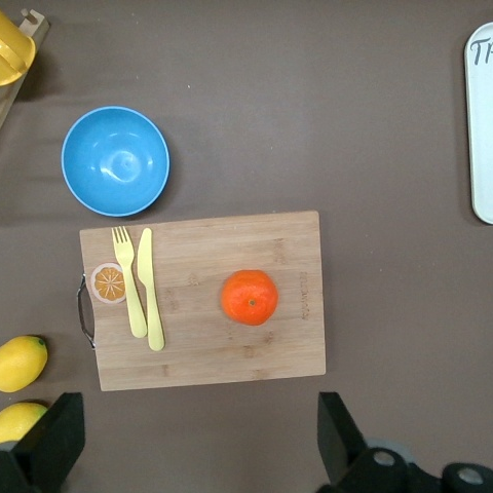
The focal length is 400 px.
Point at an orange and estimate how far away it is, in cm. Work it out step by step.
Pixel: (250, 295)
Edge pixels: (221, 297), (277, 297)
Size in pixels = 277 - 221 = 56 px
True size ≈ 7.2 cm
Distance from the camera = focal length × true size / size in pixels = 400 × 7.2 / 56 = 51.4 cm
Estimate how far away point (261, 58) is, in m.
0.526
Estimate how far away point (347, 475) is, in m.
0.100
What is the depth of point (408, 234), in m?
0.560
